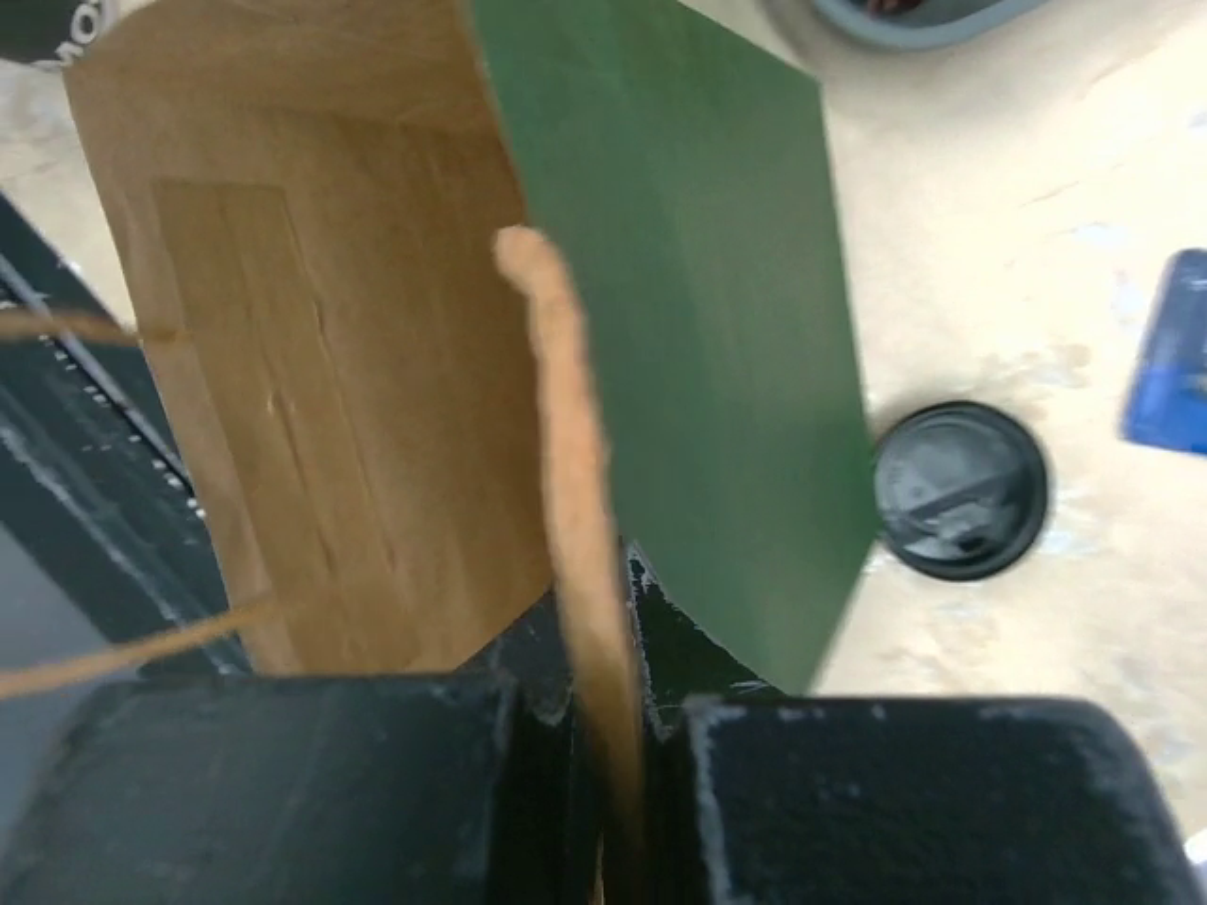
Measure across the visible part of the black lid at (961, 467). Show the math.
Real size ≈ 9.3 cm
Edge pixels: (961, 402), (961, 579)
Apparent size = 579 − 402 = 177 px
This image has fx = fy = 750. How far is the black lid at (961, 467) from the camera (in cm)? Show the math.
Distance from the camera = focal length × real size ÷ apparent size = 750 × 9.3 ÷ 177 = 39.4 cm
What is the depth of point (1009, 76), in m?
0.377
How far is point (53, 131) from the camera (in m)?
0.428
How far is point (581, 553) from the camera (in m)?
0.086
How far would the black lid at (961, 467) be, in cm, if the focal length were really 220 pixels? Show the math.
Distance from the camera = focal length × real size ÷ apparent size = 220 × 9.3 ÷ 177 = 11.6 cm
